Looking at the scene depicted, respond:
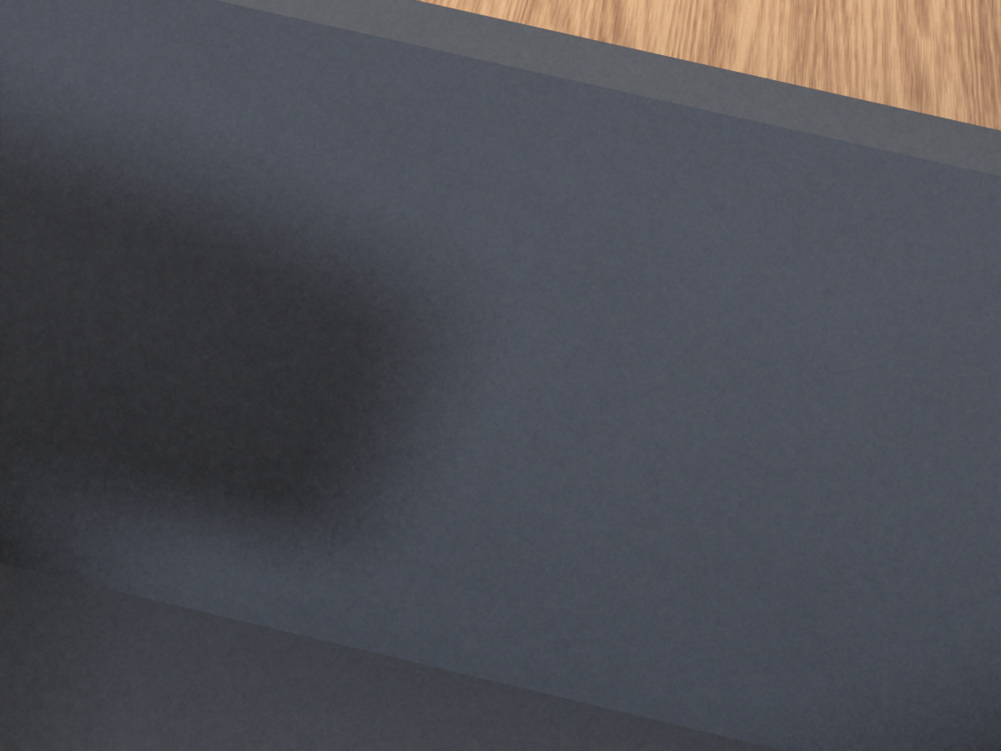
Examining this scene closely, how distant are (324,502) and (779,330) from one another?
0.326ft

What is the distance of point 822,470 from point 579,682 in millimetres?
95

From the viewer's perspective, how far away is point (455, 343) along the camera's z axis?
8.64 inches

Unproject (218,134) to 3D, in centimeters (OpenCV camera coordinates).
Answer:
(-3.8, -3.3, 19.4)

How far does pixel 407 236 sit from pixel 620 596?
9.7 cm

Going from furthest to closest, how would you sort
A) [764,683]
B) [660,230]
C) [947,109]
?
[947,109] > [764,683] > [660,230]

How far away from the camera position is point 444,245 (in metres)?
0.203

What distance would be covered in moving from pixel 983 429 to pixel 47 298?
14.8 cm

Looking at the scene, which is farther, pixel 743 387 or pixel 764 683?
pixel 764 683

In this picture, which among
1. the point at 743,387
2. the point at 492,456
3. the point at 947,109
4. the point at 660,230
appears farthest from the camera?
the point at 947,109

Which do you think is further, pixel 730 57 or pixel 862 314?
pixel 730 57

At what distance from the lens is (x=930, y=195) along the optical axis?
6.99 inches

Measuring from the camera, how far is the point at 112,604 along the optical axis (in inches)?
12.12

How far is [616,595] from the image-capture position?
0.881 ft

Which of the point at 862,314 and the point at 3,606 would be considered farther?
the point at 3,606

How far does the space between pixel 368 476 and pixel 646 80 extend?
103 mm

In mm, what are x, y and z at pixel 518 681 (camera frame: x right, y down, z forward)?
(4, 65, 305)

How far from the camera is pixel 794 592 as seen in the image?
0.255m

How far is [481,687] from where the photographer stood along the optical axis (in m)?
0.306

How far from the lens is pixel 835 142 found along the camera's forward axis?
0.174 m

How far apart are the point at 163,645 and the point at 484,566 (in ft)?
0.260

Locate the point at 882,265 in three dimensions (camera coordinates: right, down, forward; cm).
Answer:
(5.0, -1.4, 18.9)

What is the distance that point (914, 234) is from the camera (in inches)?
7.21
